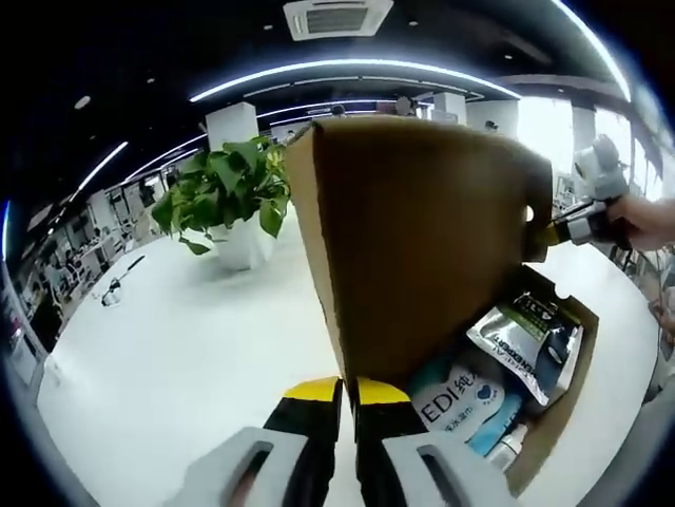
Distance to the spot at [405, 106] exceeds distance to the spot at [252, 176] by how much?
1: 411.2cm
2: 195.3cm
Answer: 2: 195.3cm
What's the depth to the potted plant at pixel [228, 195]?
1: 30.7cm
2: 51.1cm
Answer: 1: 30.7cm
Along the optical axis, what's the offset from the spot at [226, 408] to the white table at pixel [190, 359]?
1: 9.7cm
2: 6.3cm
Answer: 2: 6.3cm
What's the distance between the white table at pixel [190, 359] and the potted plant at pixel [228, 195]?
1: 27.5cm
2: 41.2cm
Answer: 1: 27.5cm
